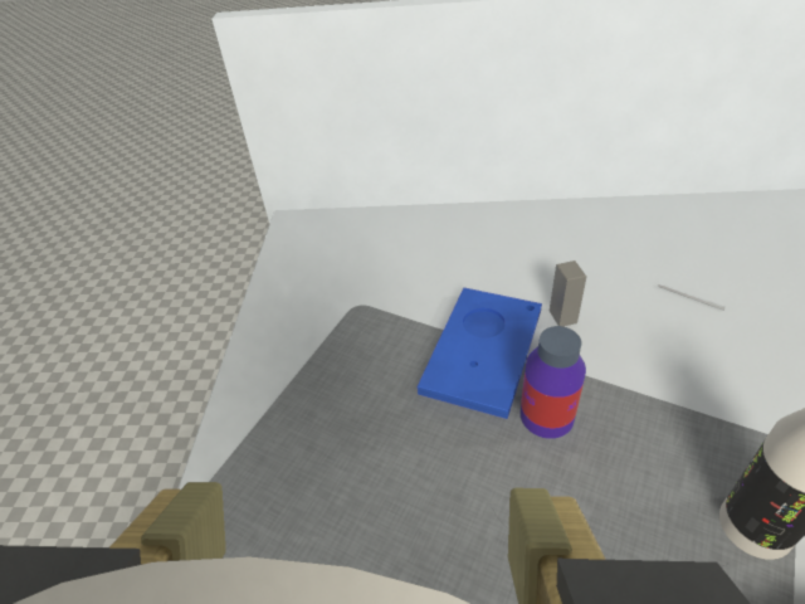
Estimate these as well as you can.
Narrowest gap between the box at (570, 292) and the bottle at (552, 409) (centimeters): 8.4
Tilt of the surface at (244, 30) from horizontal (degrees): 90
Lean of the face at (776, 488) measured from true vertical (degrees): 0
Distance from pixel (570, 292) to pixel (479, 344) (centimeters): 9.5
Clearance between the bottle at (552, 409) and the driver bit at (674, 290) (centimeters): 18.5
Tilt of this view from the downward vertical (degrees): 47
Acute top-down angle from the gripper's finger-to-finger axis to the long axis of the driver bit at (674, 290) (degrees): 36
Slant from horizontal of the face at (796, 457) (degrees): 70
